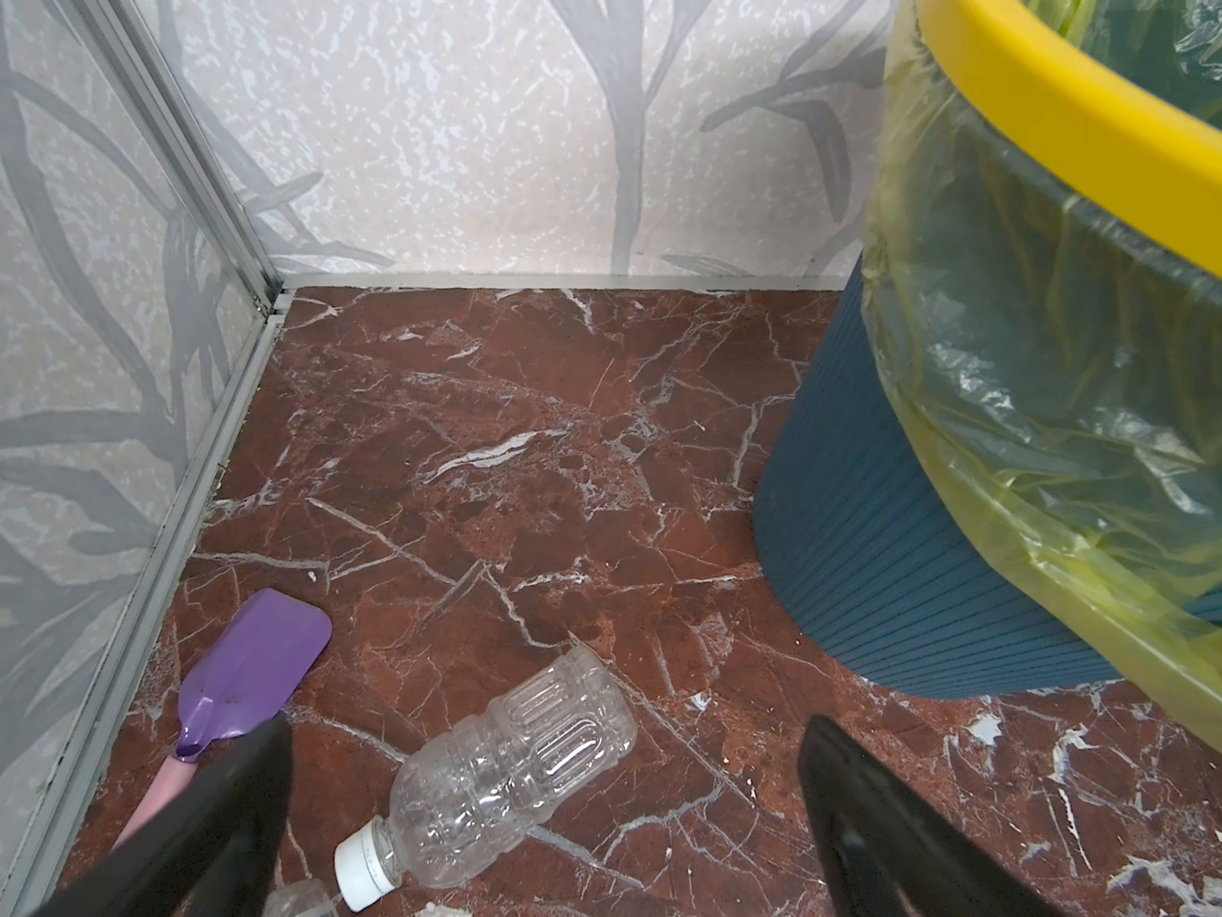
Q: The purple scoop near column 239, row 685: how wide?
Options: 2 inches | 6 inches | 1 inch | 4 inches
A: 2 inches
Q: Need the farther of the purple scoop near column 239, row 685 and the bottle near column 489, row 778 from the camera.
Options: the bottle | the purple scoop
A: the purple scoop
